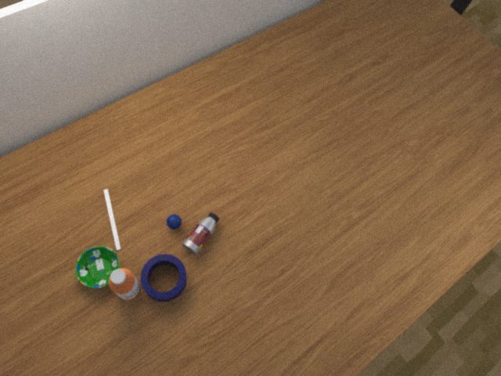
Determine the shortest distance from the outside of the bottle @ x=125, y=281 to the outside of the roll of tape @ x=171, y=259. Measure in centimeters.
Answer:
Approx. 0.7 centimetres.
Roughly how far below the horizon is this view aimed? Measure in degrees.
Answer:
Approx. 65 degrees.
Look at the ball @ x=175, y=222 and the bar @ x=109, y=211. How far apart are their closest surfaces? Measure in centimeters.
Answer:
Approx. 12.8 centimetres.
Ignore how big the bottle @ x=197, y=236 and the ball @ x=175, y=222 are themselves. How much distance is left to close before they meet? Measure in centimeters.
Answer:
Approx. 3.4 centimetres.
